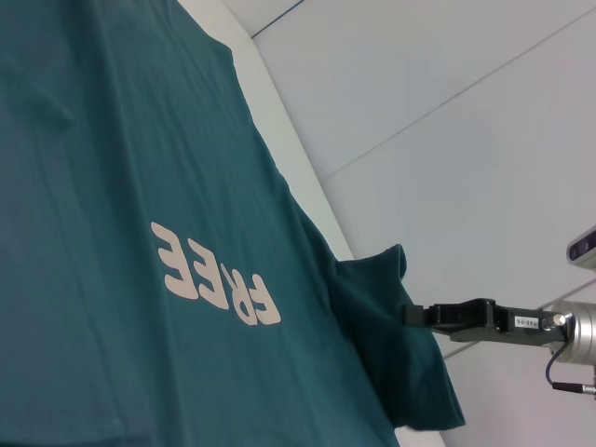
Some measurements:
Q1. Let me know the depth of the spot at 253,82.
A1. 978 millimetres.

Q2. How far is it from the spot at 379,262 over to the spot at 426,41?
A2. 587 millimetres.

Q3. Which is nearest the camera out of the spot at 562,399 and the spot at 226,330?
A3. The spot at 226,330.

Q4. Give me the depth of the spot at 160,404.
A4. 276 millimetres.

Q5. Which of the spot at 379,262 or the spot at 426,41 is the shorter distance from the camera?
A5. The spot at 379,262.

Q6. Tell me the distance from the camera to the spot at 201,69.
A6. 689 millimetres.

